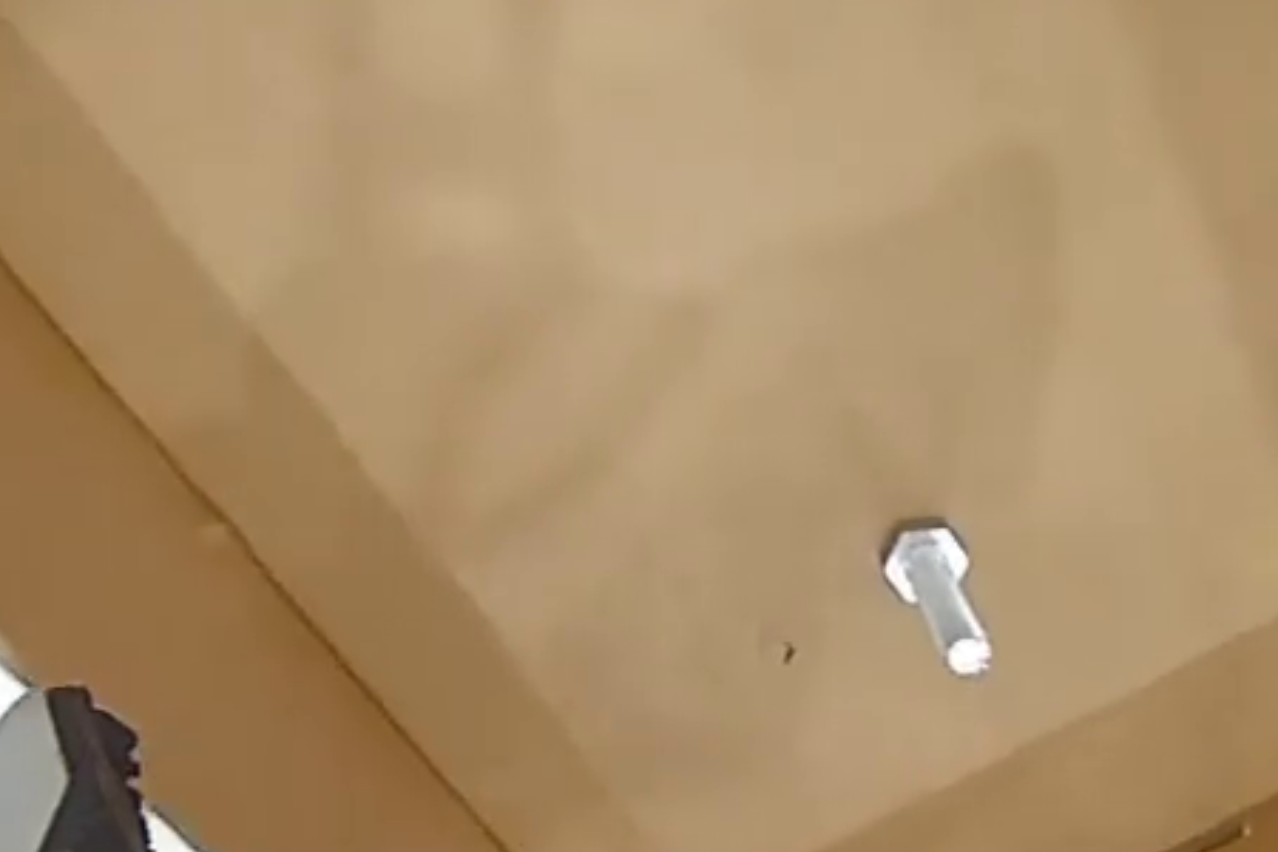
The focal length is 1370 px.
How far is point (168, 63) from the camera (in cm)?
19.7
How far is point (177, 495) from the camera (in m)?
0.221
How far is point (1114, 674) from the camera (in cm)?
26.1
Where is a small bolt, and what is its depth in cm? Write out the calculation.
Position in the image: (930, 597)
Opposite edges: (900, 527), (993, 660)
Span in pixels = sqrt((993 - 900)^2 + (660 - 527)^2) = 162 px
True span: about 2.9 cm
Depth = focal length * true span / span in pixels = 1370 * 2.9 / 162 = 24.5 cm
